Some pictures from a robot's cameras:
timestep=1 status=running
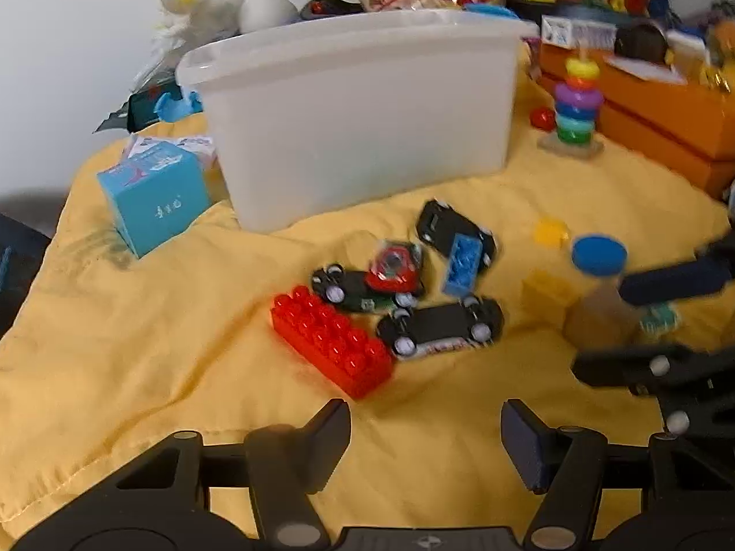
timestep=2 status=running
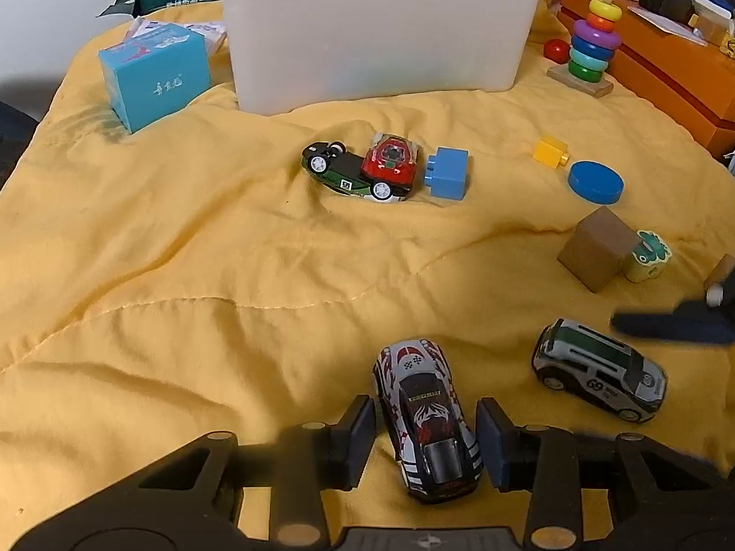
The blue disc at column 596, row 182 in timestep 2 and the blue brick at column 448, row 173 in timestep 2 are 104 millimeters apart.
